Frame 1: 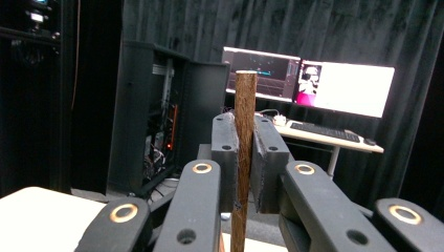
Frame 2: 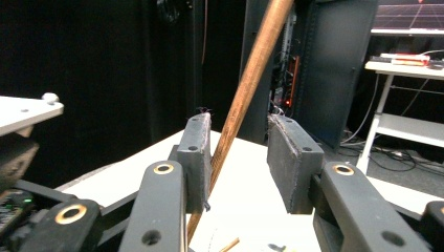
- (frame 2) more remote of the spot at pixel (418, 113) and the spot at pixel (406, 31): The spot at pixel (418, 113).
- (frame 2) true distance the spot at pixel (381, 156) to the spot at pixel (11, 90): 226.5 centimetres.
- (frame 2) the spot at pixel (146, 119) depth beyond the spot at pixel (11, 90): 50.6 centimetres.
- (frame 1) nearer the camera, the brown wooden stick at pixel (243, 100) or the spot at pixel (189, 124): The brown wooden stick at pixel (243, 100).
